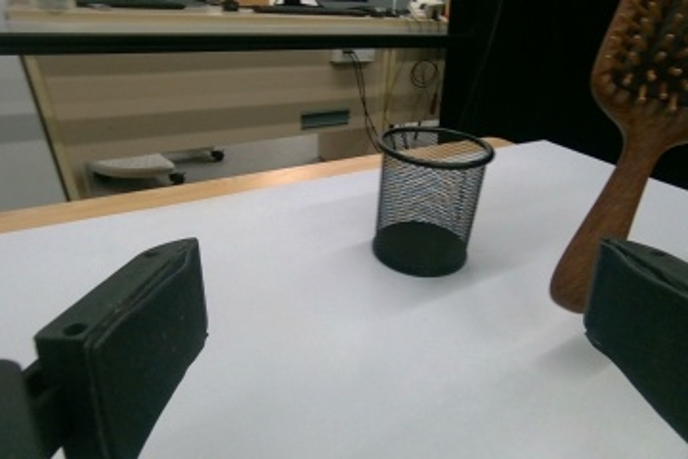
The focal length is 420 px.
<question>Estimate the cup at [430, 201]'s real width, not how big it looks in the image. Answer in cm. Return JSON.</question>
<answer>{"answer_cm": 7.5}</answer>
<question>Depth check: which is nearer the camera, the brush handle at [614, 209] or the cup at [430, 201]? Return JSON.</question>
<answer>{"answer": "brush handle"}</answer>
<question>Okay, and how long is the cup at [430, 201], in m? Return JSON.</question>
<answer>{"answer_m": 0.125}</answer>
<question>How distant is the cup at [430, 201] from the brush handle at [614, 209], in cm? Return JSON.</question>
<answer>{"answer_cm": 11.5}</answer>
